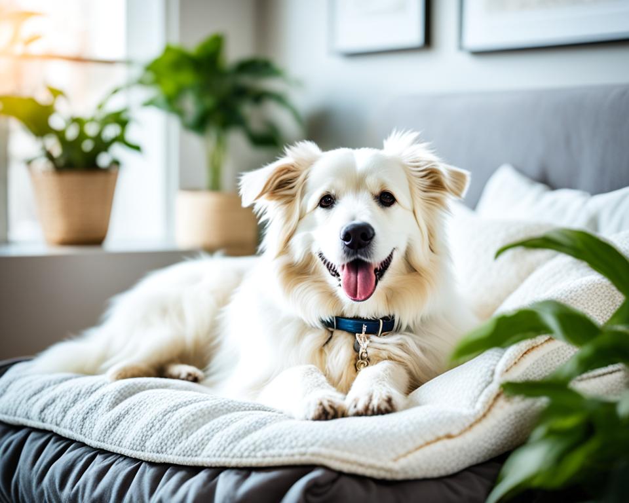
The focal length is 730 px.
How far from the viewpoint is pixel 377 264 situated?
1.80 metres

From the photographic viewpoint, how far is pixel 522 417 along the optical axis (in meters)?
1.49

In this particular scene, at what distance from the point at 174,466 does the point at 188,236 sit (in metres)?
2.42

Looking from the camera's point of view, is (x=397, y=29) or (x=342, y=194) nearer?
(x=342, y=194)

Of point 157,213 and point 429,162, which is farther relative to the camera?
point 157,213

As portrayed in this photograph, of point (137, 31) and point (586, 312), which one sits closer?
point (586, 312)

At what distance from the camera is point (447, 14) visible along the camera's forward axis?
325 cm

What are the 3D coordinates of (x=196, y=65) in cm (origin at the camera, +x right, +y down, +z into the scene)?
(-61, -96, 376)

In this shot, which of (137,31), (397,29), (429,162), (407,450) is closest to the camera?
(407,450)

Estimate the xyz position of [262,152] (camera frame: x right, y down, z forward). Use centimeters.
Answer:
(-32, -61, 448)

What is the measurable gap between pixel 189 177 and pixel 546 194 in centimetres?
240

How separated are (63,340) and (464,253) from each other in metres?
2.08

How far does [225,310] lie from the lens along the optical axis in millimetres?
2340

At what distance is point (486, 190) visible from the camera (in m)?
2.72

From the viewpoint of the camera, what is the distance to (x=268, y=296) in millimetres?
2006

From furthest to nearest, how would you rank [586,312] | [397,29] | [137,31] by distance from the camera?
[137,31]
[397,29]
[586,312]

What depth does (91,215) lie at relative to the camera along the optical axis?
3568 mm

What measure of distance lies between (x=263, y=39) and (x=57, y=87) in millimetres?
1346

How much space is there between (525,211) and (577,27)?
2.54ft

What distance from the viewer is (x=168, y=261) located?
12.6 feet

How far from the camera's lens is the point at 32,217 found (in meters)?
4.00

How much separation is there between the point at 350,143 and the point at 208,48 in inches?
34.9

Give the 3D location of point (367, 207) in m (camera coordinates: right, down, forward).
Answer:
(0.13, -0.11, 1.82)
